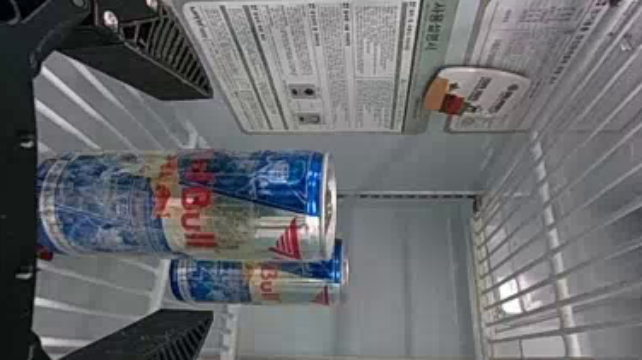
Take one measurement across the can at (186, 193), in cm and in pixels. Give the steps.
Real size ≈ 4.6 cm
Edge pixels: (186, 152), (186, 256)
Size in pixels = 256 - 152 = 104 px
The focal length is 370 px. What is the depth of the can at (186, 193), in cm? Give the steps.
Depth = focal length × real size / size in pixels = 370 × 4.6 / 104 = 16.4 cm
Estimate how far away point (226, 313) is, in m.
0.415
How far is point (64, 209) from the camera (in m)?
0.157
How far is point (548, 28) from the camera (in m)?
0.220
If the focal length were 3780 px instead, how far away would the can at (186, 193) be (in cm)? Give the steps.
Depth = focal length × real size / size in pixels = 3780 × 4.6 / 104 = 167.2 cm
